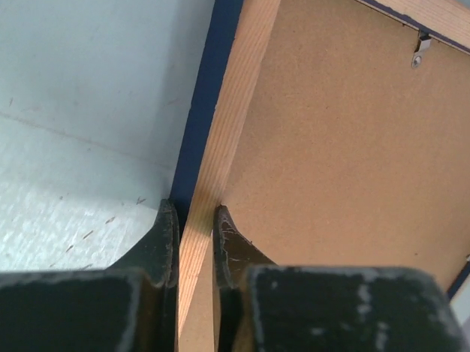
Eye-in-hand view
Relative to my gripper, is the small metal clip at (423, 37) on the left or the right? Right
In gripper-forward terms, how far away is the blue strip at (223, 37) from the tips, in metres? 0.032 m
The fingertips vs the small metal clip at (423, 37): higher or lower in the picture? Lower
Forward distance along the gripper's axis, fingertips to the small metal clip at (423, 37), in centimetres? 8.8 cm
